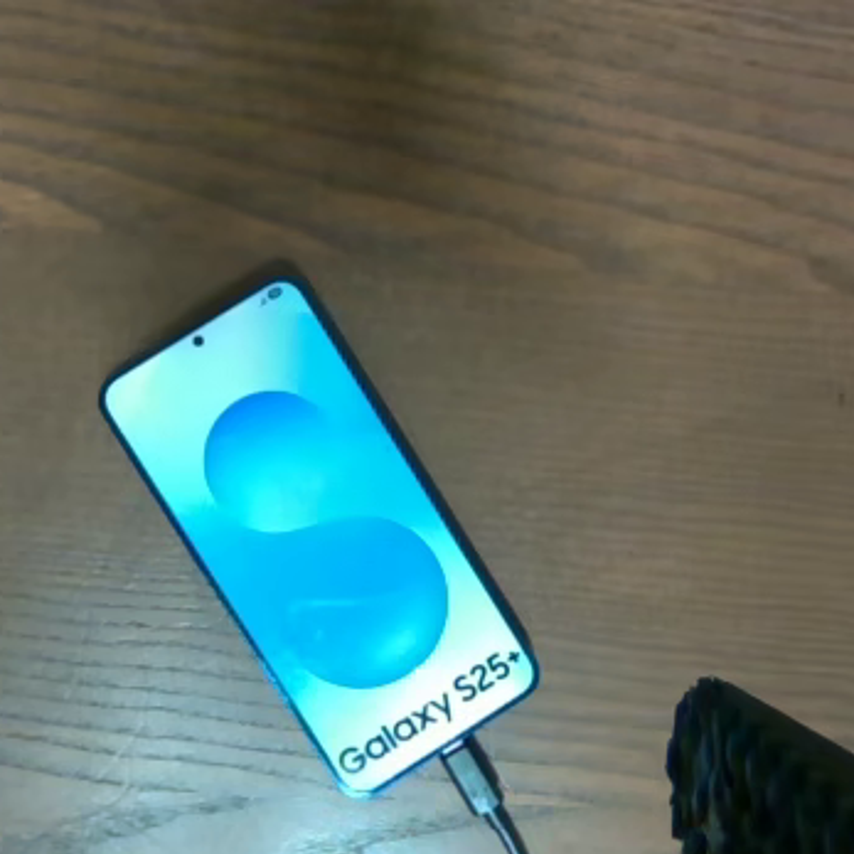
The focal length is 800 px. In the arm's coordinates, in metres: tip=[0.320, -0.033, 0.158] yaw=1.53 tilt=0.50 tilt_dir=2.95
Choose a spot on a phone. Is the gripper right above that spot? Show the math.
Phone: pixel (318, 554)
Spot straight below the gripper: (280, 571)
Offset right in the image ≈ 0.013 m
Offset up in the image ≈ 0.005 m
Image right, in the arm's axes = (cos(yaw), sin(yaw)) = (cos(1.53), sin(1.53)) = (0.041, 0.999)
Image up, in the arm's axes = (-sin(yaw), cos(yaw)) = (-0.999, 0.041)
Move = offset right × image right + offset up × image up = 0.013 × (0.041, 0.999) + 0.005 × (-0.999, 0.041) = (-0.004, 0.013) m
New position = tip + move = (0.320, -0.033) + (-0.004, 0.013) = (0.316, -0.020) m
Length of the move = √((-0.004)² + 0.013²) = 0.014 m
Lined up (within 0.02 m)? 0.014 < 0.02, so yes
